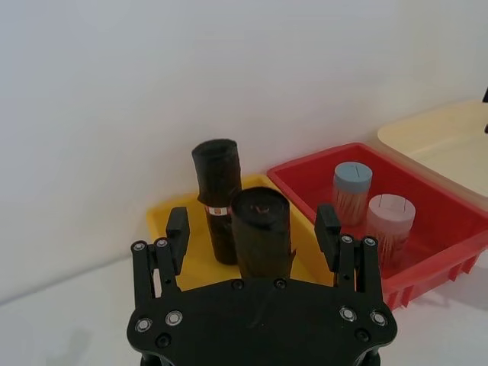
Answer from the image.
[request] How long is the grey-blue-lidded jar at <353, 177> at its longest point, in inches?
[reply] 3.6 inches
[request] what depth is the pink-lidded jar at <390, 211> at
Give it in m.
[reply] 0.334 meters
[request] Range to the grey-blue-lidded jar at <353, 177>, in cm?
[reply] 40.1 centimeters
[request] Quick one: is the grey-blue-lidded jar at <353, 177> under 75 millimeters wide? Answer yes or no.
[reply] yes
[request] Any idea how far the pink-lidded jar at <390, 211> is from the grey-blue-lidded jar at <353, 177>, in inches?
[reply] 3.1 inches
